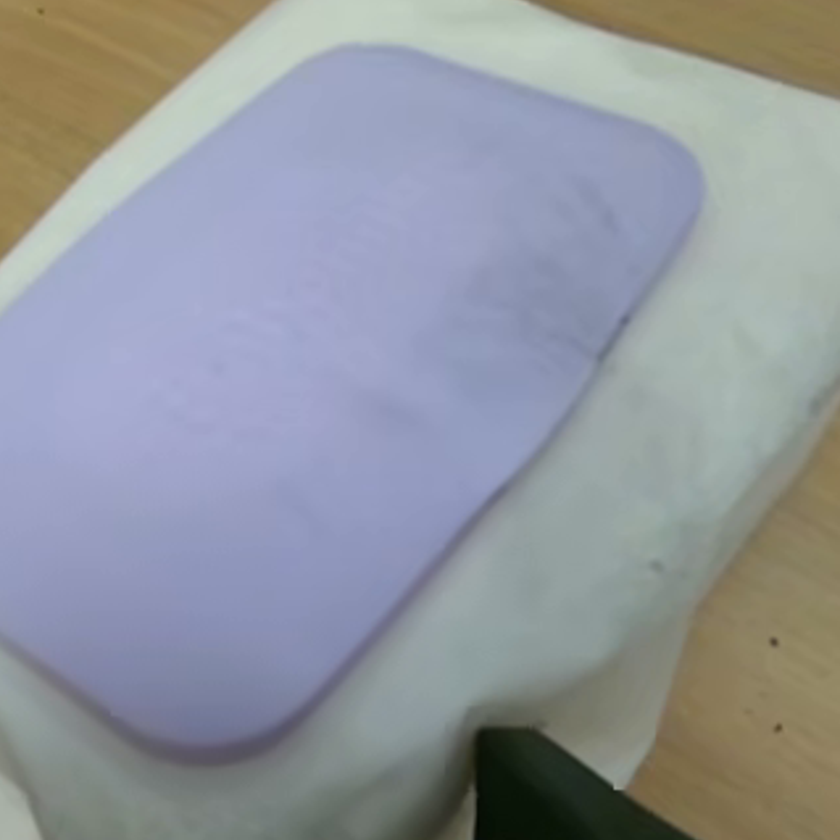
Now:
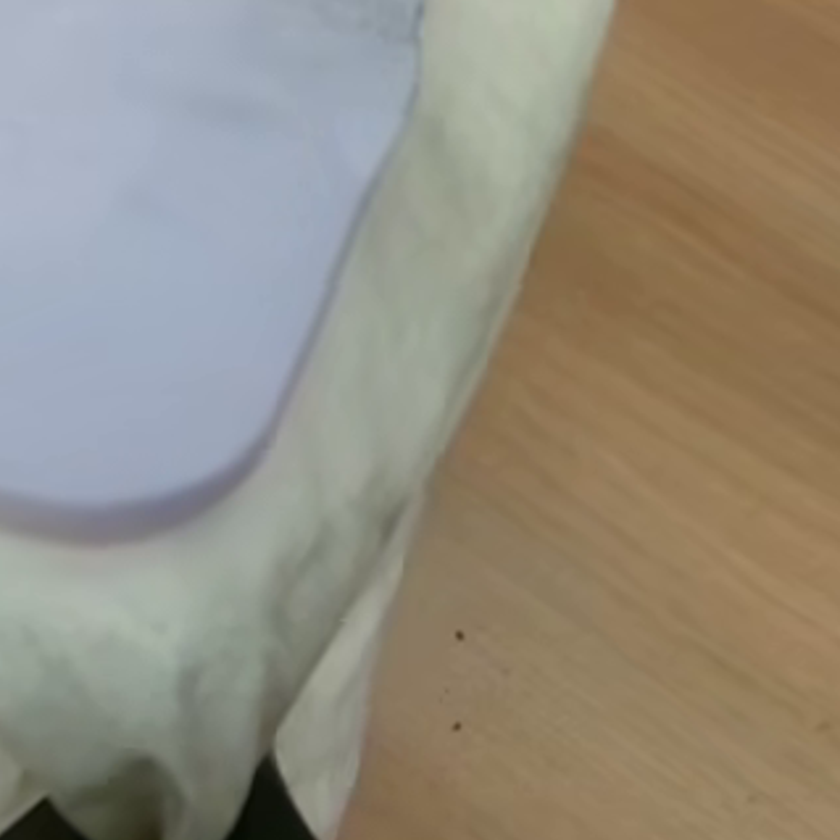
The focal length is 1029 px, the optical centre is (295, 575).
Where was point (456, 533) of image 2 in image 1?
[761, 545]
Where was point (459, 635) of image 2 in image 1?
[773, 642]
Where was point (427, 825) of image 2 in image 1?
[755, 821]
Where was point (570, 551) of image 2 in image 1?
out of view
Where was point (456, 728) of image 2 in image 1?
[777, 730]
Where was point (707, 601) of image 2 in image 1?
out of view
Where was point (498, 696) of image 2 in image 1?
[817, 698]
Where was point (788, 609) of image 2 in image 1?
out of view
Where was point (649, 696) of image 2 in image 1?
out of view
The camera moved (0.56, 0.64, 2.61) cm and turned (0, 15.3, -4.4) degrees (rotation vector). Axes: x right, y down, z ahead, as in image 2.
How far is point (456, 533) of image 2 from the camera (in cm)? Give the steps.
In image 1: (761, 545)
Lens distortion: small
Corrected for the turn = (761, 545) rotated by (0, -15.3, 4.4) degrees = (460, 570)
Parallax in y = 570 - 533 = 37 px
Pixels from centre = 570 - 575 = -5 px
Depth = (focal length × move down - pixels from centre × move ahead) / parallax = (1029 × 0.64 - (-5) × 2.61) / 37 = (658.56 - (-13.05)) / 37 = 671.61 / 37 = 18.2 cm
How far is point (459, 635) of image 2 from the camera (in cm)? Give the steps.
In image 1: (773, 642)
Lens distortion: small
Corrected for the turn = (773, 642) rotated by (0, -15.3, 4.4) degrees = (464, 660)
Parallax in y = 660 - 635 = 25 px
Pixels from centre = 660 - 575 = 85 px
Depth = (focal length × move down - pixels from centre × move ahead) / parallax = (1029 × 0.64 - 85 × 2.61) / 25 = (658.56 - 221.85) / 25 = 436.71 / 25 = 17.5 cm
